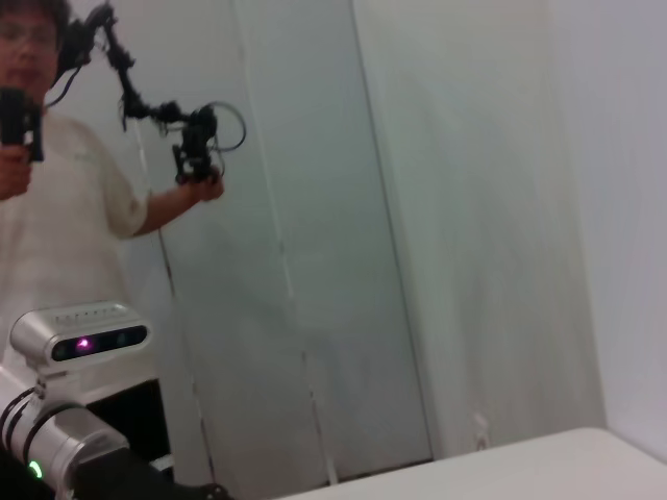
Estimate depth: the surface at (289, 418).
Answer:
200.2 centimetres
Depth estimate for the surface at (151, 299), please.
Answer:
189.9 centimetres
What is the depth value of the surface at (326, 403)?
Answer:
202.0 centimetres
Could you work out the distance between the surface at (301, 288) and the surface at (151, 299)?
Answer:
45.3 centimetres
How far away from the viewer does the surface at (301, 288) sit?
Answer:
198.3 centimetres
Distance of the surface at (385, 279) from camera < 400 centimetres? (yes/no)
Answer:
yes
